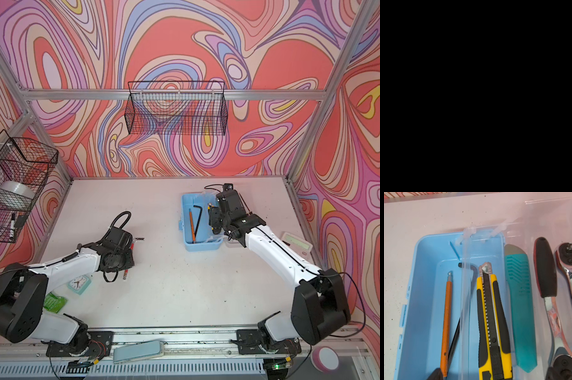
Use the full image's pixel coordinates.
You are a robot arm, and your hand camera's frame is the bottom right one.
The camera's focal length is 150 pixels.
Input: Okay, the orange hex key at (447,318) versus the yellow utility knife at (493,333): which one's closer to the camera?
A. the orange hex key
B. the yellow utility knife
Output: B
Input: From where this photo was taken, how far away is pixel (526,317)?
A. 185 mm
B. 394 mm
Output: A
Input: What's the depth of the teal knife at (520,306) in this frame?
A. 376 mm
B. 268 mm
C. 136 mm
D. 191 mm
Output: D
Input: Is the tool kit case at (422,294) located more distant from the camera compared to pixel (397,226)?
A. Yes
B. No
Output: B
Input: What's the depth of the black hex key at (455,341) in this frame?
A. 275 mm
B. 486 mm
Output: A
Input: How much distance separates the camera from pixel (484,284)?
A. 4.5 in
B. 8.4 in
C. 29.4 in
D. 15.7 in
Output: B
